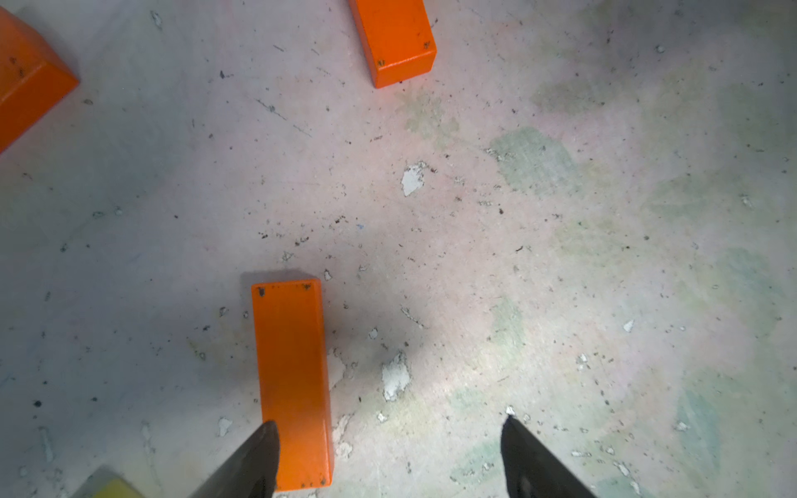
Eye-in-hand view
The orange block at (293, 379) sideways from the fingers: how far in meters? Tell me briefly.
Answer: Around 0.040 meters left.
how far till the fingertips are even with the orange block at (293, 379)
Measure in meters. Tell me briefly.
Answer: The orange block at (293, 379): 0.022 meters.
